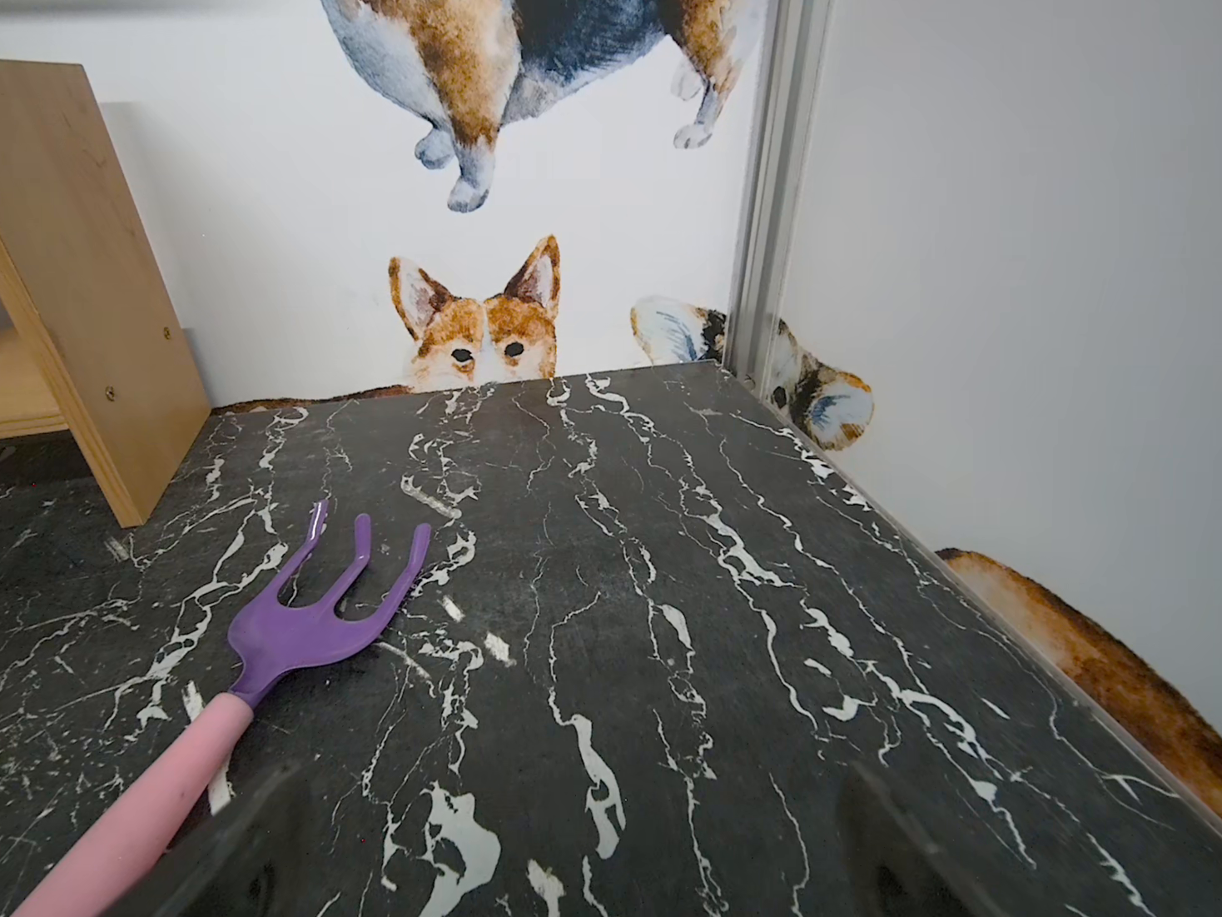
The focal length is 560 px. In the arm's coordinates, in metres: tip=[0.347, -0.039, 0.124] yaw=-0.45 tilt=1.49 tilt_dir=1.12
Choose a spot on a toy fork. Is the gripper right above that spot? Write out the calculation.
Toy fork: pixel (310, 623)
Spot straight below the gripper: below the picture
Gap right in the picture ≈ -0.132 m
Gap up in the picture ≈ 0.140 m
Picture right, in the arm's axes = (cos(yaw), sin(yaw)) = (cos(-0.45), sin(-0.45)) = (0.900, -0.435)
Picture up, in the arm's axes = (-sin(yaw), cos(yaw)) = (0.435, 0.900)
Move = gap right × picture right + gap up × picture up = -0.132 × (0.900, -0.435) + 0.140 × (0.435, 0.900) = (-0.058, 0.183) m
Goal = tip + move = (0.347, -0.039) + (-0.058, 0.183) = (0.289, 0.144) m
Length of the move = √((-0.058)² + 0.183²) = 0.192 m
Lined up (within 0.02 m)? 0.192 ≥ 0.02, so no
